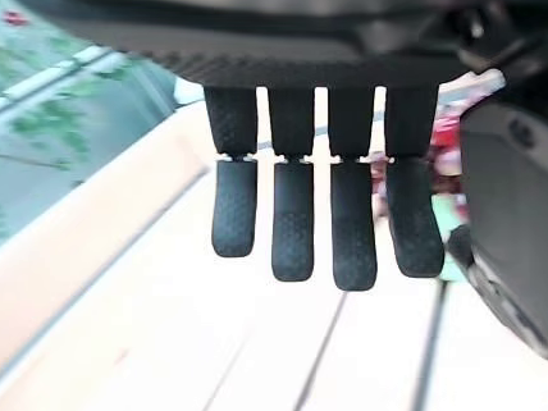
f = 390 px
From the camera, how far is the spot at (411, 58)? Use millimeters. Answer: Roughly 63 millimeters
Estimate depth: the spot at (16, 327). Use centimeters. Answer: Roughly 35.1 centimeters
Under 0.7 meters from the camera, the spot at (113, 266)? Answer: Yes
